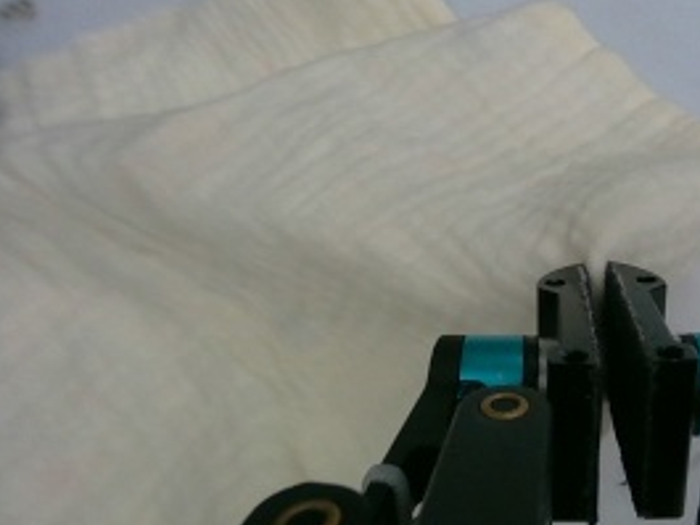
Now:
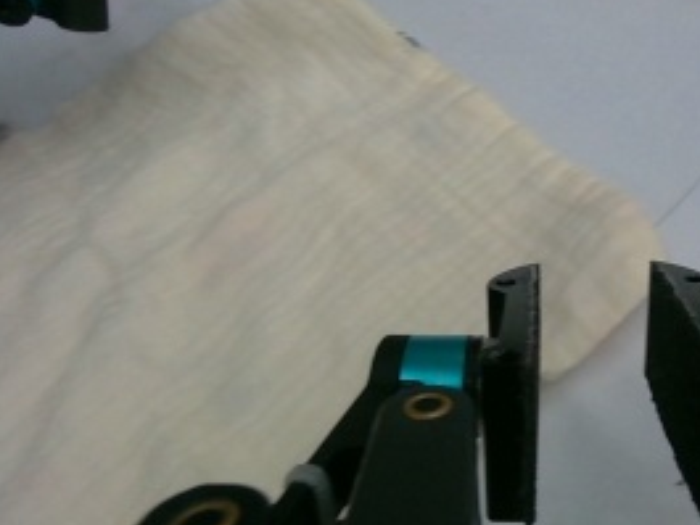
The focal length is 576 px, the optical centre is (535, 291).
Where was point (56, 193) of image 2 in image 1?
[96, 74]
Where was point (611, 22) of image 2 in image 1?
out of view
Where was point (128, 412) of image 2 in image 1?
[198, 291]
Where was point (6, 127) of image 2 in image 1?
[34, 6]
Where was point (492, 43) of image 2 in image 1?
out of view
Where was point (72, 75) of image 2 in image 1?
out of view
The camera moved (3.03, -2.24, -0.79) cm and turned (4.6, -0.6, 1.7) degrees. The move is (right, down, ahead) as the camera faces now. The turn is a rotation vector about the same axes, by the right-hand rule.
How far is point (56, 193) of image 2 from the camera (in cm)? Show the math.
Match in image 1: (96, 74)
Lens distortion: small
Corrected for the turn = (96, 74) rotated by (-4.6, 0.6, -1.7) degrees = (111, 139)
Shift in x = 111 - 56 = 55 px
Pixels from centre = 111 - 535 = -424 px
Depth = (focal length × move right - pixels from centre × move ahead) / shift = (576 × 3.03 - (-424) × (-0.79)) / 55 = (1745.28 - 334.96) / 55 = 1410.32 / 55 = 25.6 cm
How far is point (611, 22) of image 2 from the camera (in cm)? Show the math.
Match in image 1: out of view, so can't triangulate
Depth ≈ 25.7 cm
